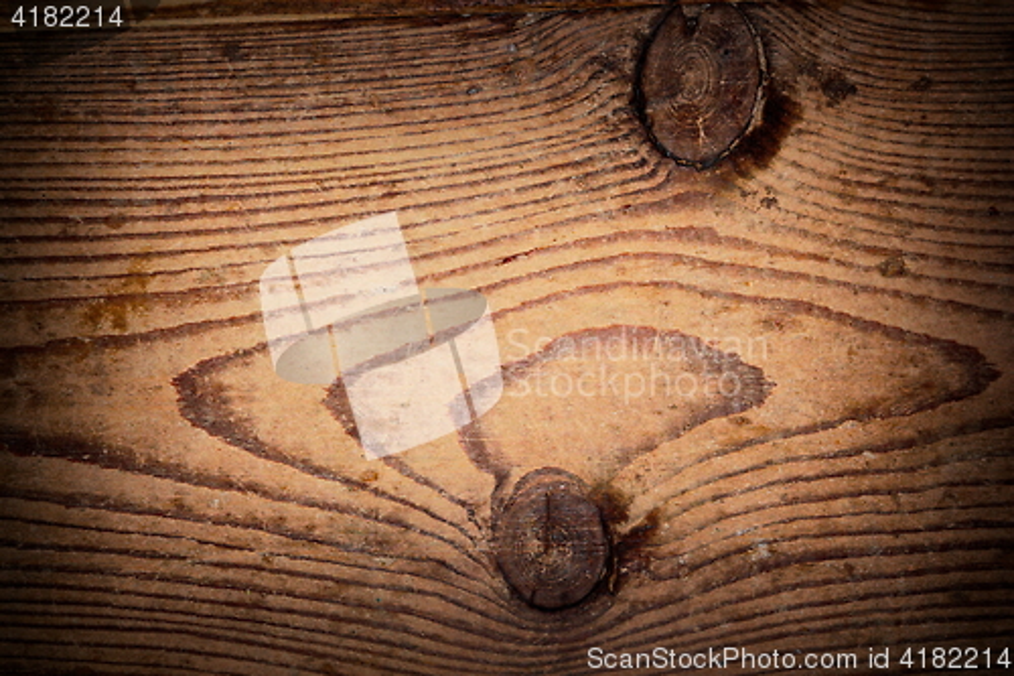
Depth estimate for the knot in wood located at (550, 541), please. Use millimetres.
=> Estimated at 143 mm.
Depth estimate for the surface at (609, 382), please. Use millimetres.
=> Estimated at 144 mm.
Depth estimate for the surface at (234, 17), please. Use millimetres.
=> Estimated at 153 mm.
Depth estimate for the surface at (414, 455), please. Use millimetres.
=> Estimated at 145 mm.
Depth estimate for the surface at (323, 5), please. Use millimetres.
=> Estimated at 154 mm.
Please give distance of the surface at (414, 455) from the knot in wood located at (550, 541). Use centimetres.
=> The distance is about 3.2 cm.
